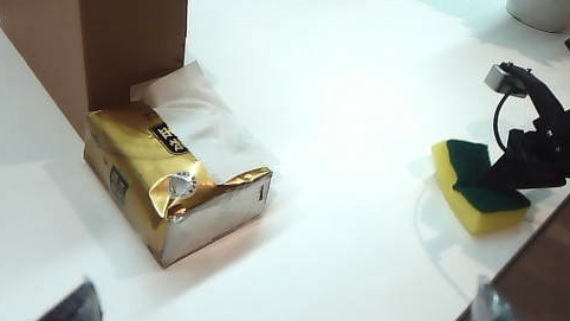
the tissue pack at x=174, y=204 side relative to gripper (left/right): left
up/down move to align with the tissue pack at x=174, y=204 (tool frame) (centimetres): down by 19.2
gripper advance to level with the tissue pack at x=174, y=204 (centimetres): 24.5
